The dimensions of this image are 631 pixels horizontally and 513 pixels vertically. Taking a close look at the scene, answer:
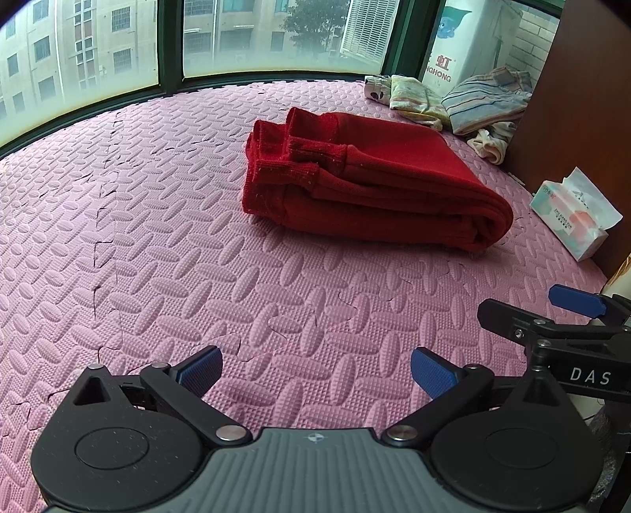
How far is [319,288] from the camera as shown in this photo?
218 mm

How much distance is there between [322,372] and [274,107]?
0.453 m

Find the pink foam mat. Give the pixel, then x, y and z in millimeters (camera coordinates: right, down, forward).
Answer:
[157,236], at (-140, -36, 230)

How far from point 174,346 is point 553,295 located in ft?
0.989

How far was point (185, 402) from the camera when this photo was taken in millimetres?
72

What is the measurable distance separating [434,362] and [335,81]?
741 millimetres

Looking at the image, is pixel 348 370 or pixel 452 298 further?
pixel 452 298

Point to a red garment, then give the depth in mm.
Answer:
(374, 185), 219 mm

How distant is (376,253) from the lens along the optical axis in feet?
0.817

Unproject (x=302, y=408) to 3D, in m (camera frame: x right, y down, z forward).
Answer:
(-0.009, 0.077, 0.161)

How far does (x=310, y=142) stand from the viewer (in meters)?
0.203

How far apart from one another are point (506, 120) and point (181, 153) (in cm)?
55.6

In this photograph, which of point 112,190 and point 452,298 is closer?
point 452,298

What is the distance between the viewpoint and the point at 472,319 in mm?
216

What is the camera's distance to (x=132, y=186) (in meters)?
0.269

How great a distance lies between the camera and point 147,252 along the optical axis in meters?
0.217

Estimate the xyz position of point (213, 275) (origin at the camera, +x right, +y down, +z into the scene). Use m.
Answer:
(-0.078, -0.002, 0.212)

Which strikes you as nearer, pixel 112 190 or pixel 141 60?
pixel 112 190

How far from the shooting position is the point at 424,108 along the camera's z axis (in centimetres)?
48.5
